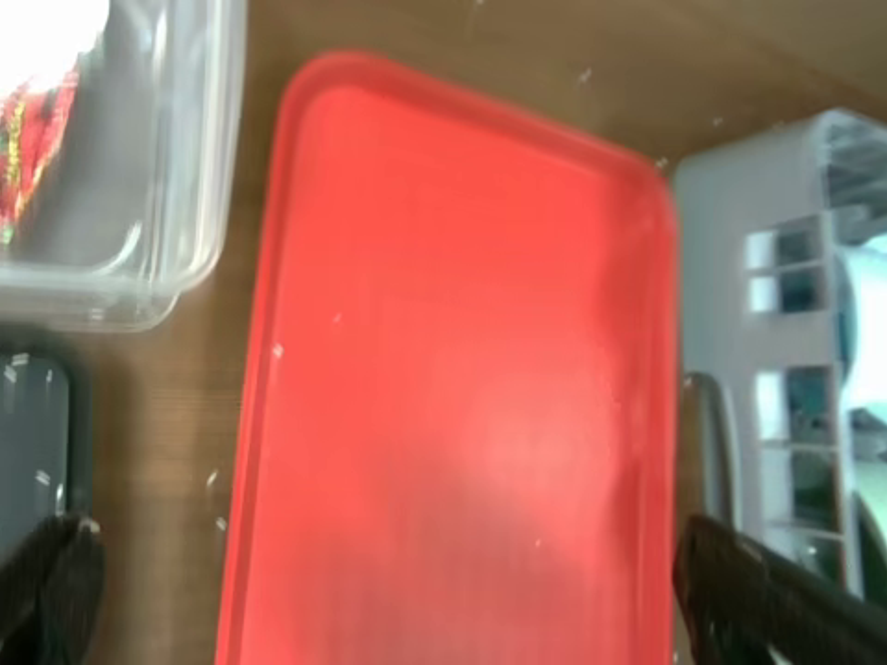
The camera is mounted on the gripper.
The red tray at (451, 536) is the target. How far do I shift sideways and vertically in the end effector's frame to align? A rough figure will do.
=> Right 36 millimetres, then down 182 millimetres.
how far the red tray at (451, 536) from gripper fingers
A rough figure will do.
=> Roughly 262 millimetres.
